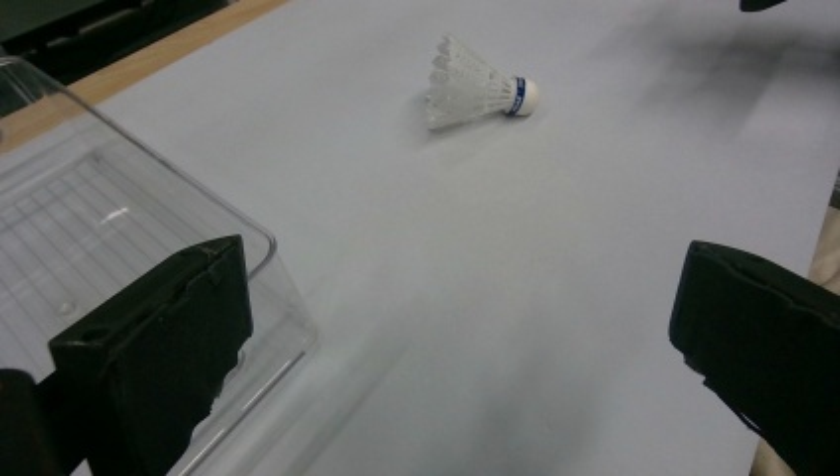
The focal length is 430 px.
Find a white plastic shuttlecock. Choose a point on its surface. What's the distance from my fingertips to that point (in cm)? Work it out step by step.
Where the fingertips would meet: at (456, 266), depth ≈ 11.4 cm
White plastic shuttlecock: at (474, 92), depth ≈ 28.9 cm
Ahead = object depth − fingertip depth = 28.9 − 11.4 = 17.5 cm
Right of the fingertips ≈ 2.7 cm
Down from the fingertips ≈ -10.6 cm
Total distance = √(ahead² + right² + down²) = √(17.5² + 2.7² + (-10.6)²) = 20.6 cm
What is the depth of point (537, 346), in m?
0.215
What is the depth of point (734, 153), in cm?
28.8
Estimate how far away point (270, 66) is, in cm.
37.9
